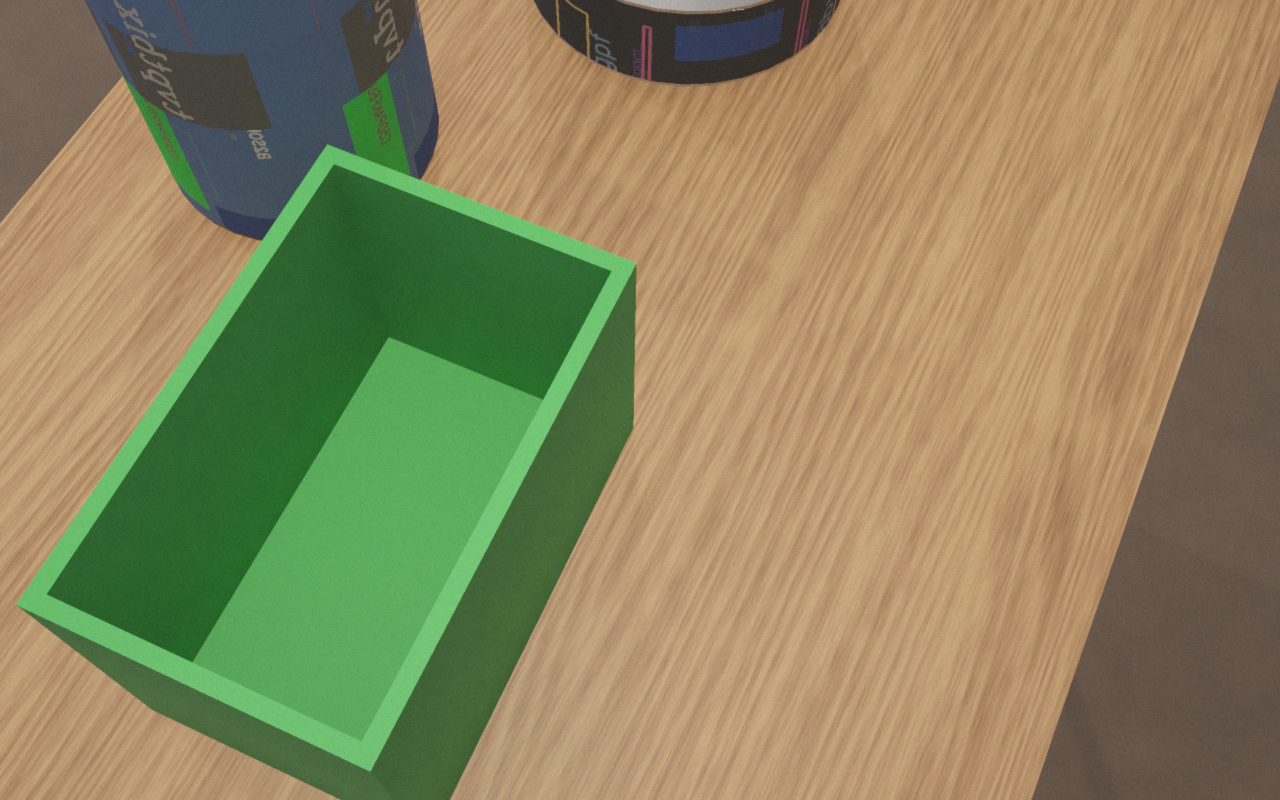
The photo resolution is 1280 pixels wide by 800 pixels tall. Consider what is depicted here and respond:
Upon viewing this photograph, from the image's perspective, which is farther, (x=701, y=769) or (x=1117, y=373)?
(x=1117, y=373)

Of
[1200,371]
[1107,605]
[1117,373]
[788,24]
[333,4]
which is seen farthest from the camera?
[1200,371]

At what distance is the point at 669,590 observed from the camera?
0.285 metres

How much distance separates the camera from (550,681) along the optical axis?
276mm

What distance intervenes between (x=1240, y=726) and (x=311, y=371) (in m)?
0.618

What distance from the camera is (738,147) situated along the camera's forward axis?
33.7cm

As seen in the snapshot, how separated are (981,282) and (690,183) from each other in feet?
0.242

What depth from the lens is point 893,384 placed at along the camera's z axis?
0.308 meters

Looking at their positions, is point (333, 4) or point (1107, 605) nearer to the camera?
point (333, 4)

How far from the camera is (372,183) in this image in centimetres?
24.9

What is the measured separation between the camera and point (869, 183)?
1.090 feet

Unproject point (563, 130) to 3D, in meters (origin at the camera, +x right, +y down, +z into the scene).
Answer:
(-0.019, -0.067, 0.338)

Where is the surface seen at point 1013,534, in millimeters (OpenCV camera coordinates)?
(80, 29, 292)

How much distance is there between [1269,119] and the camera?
2.963 ft

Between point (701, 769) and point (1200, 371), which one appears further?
point (1200, 371)

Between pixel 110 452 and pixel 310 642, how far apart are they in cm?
6.6

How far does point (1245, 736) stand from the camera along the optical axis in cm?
72.0

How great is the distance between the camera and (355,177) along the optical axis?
9.85 inches

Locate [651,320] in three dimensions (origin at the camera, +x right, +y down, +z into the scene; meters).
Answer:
(0.003, -0.018, 0.314)

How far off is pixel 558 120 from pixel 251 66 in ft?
0.311

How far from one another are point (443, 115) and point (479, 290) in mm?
89

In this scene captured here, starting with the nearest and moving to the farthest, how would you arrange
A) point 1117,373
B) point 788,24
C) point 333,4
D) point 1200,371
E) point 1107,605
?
point 333,4, point 1117,373, point 788,24, point 1107,605, point 1200,371

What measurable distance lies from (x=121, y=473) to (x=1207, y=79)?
0.280 m
